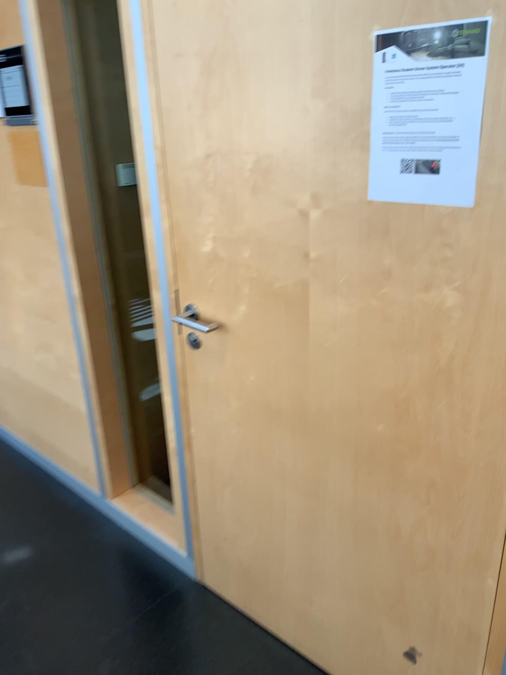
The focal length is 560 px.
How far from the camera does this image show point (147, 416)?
94.4 inches

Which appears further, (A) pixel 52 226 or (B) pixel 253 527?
(A) pixel 52 226

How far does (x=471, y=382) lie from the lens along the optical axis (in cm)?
108

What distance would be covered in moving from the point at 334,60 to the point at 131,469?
1.90 metres

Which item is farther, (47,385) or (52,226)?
(47,385)

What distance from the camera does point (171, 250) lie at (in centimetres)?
160

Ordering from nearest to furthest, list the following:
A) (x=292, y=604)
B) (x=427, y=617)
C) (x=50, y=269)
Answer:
(x=427, y=617) → (x=292, y=604) → (x=50, y=269)

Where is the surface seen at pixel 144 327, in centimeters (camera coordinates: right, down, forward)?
(-44, -1, 233)

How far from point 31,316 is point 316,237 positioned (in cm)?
171

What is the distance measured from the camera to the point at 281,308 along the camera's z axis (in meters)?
1.38

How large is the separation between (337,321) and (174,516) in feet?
4.27

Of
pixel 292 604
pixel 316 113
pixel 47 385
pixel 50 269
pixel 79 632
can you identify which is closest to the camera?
pixel 316 113

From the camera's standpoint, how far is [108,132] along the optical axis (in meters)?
1.94

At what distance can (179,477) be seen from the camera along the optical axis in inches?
75.0

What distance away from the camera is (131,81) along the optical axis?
1.48 metres

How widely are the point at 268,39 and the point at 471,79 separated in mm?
435

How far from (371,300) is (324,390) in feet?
0.92

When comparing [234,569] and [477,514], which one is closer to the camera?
[477,514]

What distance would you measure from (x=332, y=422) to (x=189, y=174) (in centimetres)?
73

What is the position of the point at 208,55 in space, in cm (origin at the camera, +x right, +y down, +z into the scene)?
(-10, -63, 129)

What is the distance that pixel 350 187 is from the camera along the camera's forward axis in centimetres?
113

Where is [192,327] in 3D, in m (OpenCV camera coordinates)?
(-0.17, -0.01, 1.65)

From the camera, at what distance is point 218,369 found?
162 centimetres
